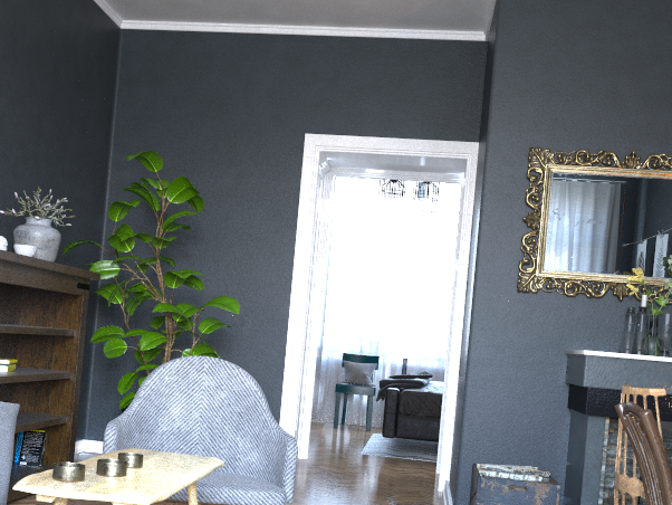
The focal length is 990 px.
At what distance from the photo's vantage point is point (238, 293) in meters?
6.68

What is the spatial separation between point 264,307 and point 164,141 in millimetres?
1345

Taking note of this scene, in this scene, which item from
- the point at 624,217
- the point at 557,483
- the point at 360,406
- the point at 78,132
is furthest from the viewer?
the point at 360,406

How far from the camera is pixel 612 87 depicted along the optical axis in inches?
215

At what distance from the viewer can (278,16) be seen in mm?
6624

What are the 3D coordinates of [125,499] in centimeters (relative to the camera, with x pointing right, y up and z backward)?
(-44, -51, -200)

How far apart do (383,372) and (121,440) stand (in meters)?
7.91

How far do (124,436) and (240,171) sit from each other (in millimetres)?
3691

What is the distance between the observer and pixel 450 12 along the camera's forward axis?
20.9 ft

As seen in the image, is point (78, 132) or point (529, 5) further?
point (78, 132)

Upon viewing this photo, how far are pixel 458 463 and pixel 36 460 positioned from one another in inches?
89.6

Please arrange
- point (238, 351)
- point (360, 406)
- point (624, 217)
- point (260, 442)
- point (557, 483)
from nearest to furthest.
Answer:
1. point (260, 442)
2. point (557, 483)
3. point (624, 217)
4. point (238, 351)
5. point (360, 406)

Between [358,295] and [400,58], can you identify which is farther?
[358,295]

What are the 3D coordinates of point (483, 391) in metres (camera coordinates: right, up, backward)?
(0.79, -0.75, -5.36)

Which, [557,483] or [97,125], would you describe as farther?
[97,125]

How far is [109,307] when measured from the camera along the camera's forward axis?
22.2ft

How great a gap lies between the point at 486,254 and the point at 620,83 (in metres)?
1.13

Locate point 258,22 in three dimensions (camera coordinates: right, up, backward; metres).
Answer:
(-0.53, 1.54, -6.79)

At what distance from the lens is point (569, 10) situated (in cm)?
552

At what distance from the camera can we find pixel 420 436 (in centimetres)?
818

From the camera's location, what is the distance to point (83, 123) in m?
6.31

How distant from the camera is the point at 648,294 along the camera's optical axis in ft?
17.2

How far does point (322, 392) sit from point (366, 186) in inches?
93.3
